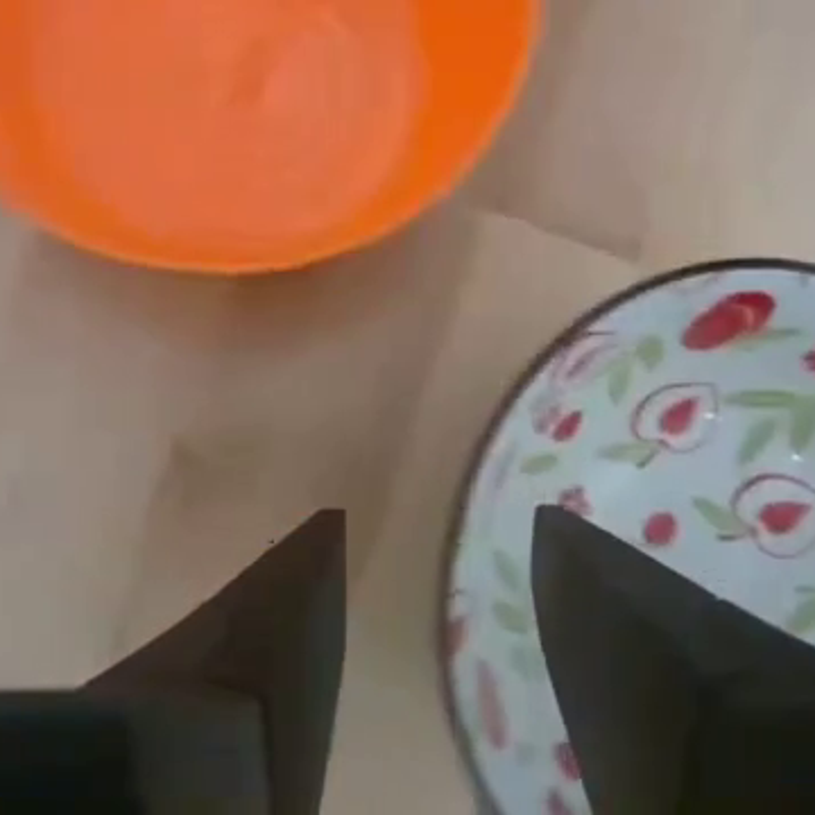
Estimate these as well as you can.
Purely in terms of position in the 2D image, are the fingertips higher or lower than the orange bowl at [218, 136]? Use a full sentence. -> The fingertips are lower in the 2D image.
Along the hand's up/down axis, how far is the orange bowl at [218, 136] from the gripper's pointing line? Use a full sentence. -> The gripper's vertical error to the orange bowl, expressed in its own frame, is 5.6 centimetres up.
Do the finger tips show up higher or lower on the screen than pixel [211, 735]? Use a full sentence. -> The finger tips are higher in the image.
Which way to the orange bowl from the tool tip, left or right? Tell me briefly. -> The orange bowl is positioned to the gripper's left.
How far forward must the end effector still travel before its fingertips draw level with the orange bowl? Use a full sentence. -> The remaining forward travel before the fingers are even with the orange bowl is 8.2 centimetres.
